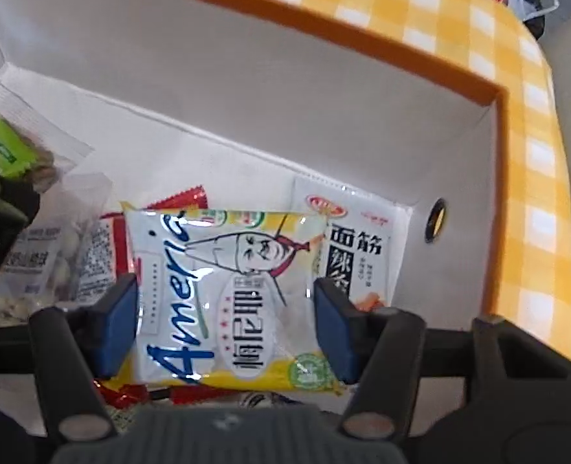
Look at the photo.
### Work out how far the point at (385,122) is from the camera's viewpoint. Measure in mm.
230

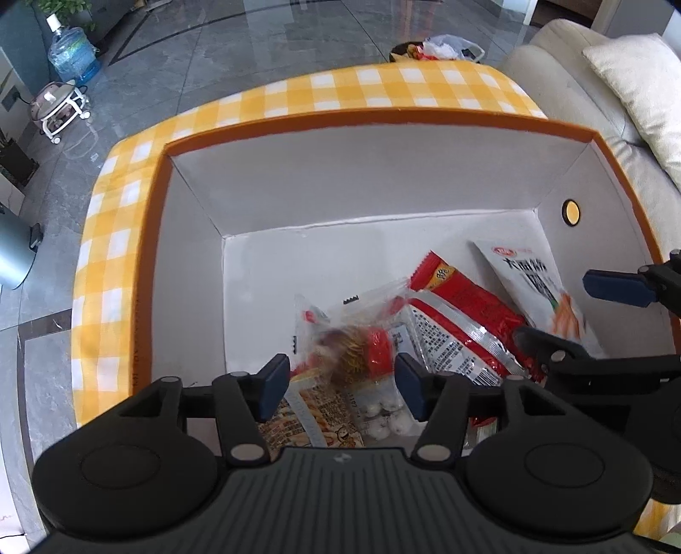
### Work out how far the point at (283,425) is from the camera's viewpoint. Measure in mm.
159

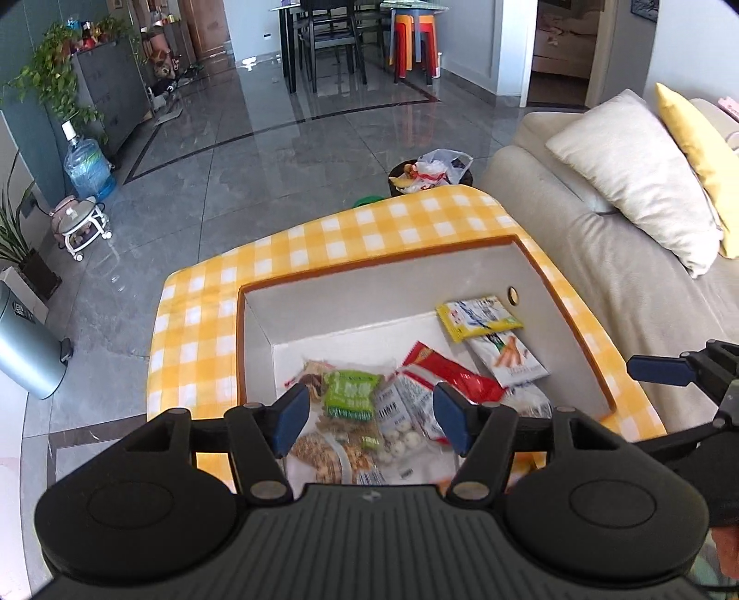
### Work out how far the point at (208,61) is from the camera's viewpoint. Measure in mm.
3845

